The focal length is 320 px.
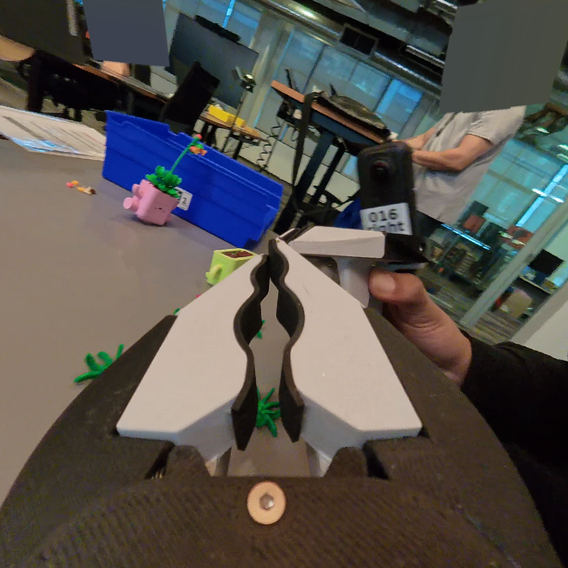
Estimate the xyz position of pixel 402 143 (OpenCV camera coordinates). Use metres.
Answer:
(0.094, -0.112, 0.259)

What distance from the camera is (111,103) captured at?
2423mm

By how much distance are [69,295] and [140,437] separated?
251mm

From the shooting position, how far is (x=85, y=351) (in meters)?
0.223

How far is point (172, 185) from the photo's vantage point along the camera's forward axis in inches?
17.63

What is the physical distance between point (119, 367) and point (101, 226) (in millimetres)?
370

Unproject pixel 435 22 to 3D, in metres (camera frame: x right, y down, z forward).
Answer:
(1.978, -3.450, 4.309)

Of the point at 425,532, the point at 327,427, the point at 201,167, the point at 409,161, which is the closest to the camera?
the point at 425,532

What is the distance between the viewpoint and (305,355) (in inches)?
3.23

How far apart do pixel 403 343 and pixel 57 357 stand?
223 millimetres

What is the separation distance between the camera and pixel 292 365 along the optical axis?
0.079m

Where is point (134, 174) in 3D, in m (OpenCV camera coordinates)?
(-0.245, -0.179, 0.514)

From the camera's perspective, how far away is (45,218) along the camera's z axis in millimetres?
341

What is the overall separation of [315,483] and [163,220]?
0.466 meters

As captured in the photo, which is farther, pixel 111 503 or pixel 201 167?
pixel 201 167

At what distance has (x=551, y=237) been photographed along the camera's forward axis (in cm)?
345.0

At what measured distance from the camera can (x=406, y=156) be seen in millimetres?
260

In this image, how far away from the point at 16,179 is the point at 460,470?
510 mm

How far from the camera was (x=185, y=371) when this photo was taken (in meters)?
0.076

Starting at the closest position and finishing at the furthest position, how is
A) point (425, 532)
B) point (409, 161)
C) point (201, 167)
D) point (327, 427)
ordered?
point (425, 532) < point (327, 427) < point (409, 161) < point (201, 167)

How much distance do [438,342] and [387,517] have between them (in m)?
0.208

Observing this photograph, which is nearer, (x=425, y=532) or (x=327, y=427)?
(x=425, y=532)

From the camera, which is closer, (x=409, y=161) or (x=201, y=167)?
(x=409, y=161)
